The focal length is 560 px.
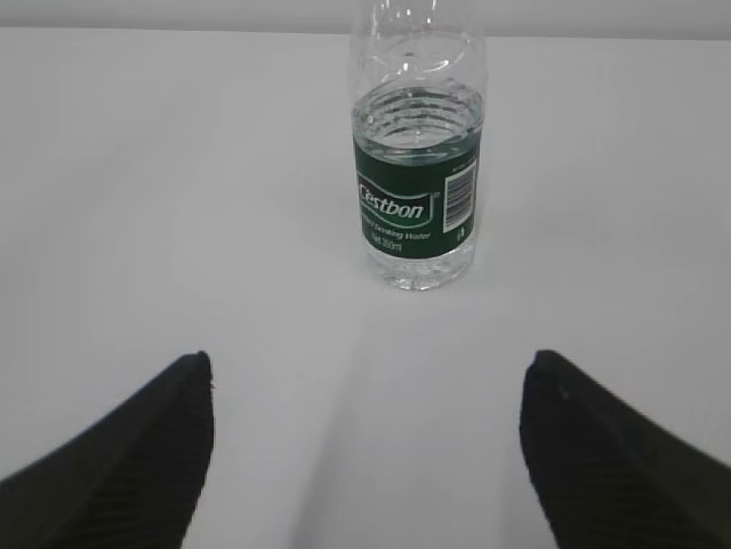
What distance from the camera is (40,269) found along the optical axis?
32.2 cm

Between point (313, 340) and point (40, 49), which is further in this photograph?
point (40, 49)

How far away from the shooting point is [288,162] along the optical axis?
0.386 meters

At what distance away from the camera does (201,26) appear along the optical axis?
23.89 inches

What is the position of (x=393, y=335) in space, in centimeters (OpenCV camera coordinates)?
(1.2, 3.9, 26.8)

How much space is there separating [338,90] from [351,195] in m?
0.143

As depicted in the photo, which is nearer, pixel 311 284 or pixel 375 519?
pixel 375 519

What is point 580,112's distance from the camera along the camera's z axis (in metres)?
0.406

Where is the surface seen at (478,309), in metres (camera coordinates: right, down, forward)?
(0.054, 0.027, 0.276)

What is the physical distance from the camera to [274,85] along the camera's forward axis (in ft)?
1.557

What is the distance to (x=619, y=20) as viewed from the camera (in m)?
0.509

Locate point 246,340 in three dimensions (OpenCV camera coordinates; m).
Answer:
(-0.059, 0.042, 0.272)

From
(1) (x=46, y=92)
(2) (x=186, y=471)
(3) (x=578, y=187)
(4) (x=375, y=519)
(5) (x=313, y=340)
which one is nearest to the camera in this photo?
(2) (x=186, y=471)

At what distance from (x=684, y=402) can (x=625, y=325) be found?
43mm

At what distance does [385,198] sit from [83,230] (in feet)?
0.677

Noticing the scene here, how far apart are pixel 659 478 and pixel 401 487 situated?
0.155 metres

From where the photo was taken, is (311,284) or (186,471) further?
(311,284)

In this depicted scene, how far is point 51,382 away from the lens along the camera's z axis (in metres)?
0.262

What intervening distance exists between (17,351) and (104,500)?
0.249 metres

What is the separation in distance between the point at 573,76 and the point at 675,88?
0.073 meters

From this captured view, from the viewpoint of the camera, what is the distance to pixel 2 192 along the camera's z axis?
0.383m

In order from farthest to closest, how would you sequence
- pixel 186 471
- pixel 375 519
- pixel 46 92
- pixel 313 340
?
1. pixel 46 92
2. pixel 313 340
3. pixel 375 519
4. pixel 186 471

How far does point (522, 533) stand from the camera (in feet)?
0.646
